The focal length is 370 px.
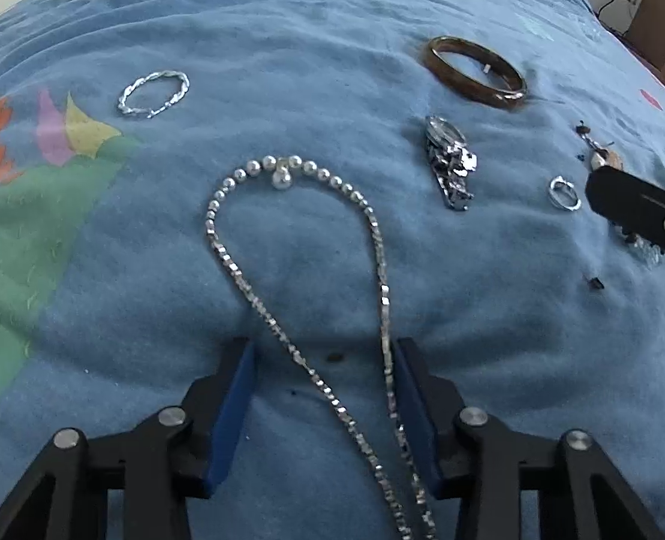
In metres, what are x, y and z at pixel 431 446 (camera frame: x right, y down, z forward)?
(0.022, 0.039, 0.073)

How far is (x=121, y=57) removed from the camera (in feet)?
0.569

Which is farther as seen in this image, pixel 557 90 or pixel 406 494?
pixel 557 90

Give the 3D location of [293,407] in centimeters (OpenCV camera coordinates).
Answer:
(-1.1, 4.0, 10.2)

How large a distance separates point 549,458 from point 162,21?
0.296 m

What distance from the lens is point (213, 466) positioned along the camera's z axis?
0.069m

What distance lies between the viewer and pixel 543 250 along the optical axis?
0.139 m

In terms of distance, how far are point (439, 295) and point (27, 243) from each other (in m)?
0.163

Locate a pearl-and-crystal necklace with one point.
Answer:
(281, 174)

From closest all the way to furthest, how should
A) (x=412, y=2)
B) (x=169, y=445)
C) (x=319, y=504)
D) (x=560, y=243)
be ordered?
(x=169, y=445) → (x=319, y=504) → (x=560, y=243) → (x=412, y=2)

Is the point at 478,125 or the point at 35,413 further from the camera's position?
the point at 478,125

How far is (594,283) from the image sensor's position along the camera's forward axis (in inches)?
5.17

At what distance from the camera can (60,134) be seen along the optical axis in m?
0.140

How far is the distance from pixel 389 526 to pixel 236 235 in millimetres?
108

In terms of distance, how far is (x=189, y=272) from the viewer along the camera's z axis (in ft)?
0.384

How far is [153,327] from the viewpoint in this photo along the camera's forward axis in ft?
0.349

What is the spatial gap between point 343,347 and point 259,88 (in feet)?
0.438

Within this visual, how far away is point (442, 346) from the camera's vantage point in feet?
0.382
